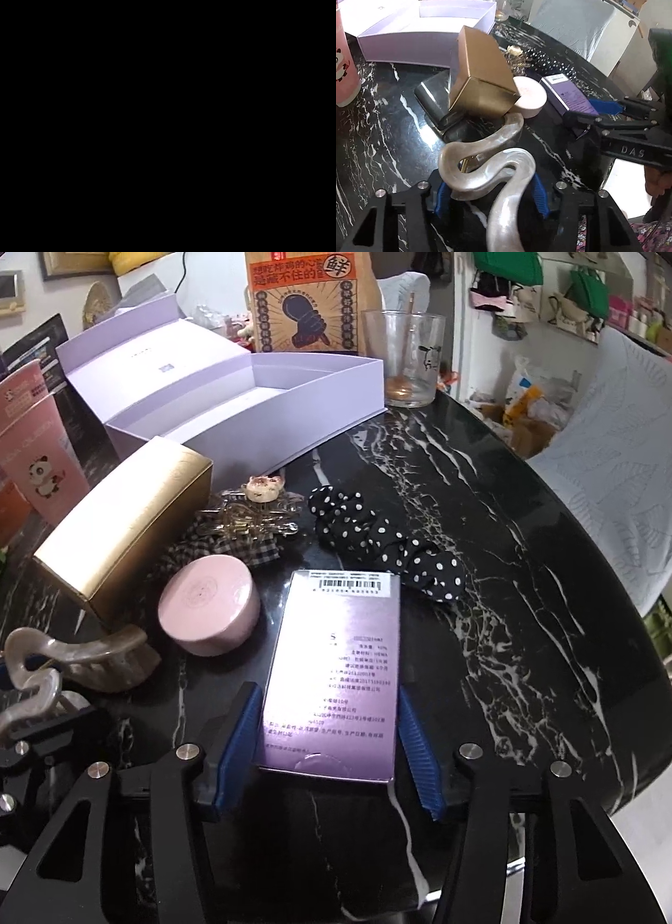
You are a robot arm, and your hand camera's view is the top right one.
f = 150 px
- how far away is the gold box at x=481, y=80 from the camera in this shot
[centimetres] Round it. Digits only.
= 9
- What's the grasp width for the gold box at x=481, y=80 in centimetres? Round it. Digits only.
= 4
